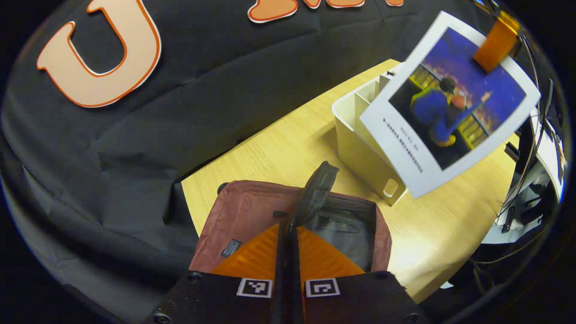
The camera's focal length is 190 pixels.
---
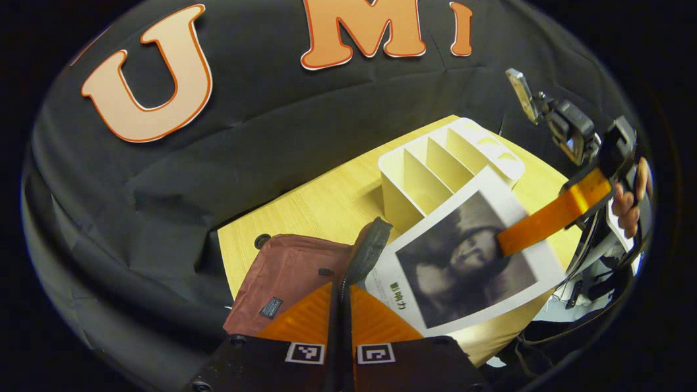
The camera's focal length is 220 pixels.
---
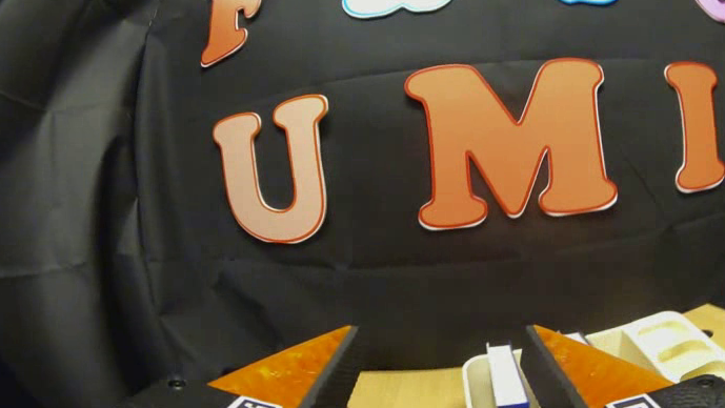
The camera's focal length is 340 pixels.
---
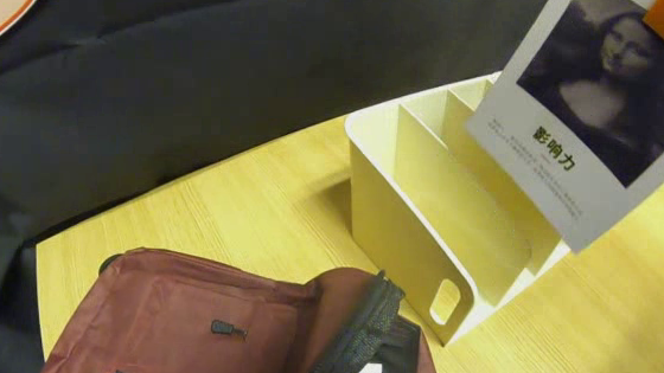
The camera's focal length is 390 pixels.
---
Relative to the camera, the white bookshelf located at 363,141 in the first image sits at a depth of 364 mm.
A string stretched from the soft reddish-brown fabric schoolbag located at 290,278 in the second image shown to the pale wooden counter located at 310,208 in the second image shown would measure 295 mm.
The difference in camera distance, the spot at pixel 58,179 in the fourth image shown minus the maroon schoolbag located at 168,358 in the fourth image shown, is 169 mm.
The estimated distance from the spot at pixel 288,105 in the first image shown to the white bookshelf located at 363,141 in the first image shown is 333 mm.
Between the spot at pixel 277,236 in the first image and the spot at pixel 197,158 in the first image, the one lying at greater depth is the spot at pixel 197,158 in the first image.
